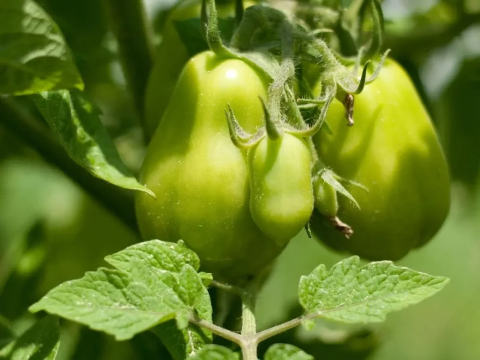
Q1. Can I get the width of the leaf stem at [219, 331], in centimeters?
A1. Close to 0.3 cm.

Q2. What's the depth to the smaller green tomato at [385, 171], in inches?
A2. Approximately 12.6 in.

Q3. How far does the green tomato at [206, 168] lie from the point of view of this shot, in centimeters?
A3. Approximately 29.1 cm.

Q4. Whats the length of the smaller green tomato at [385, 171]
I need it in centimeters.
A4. Maybe 7.1 cm.

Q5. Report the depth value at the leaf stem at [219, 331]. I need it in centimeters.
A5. Estimated at 27.0 cm.

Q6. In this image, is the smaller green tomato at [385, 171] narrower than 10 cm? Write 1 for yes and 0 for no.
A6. 1

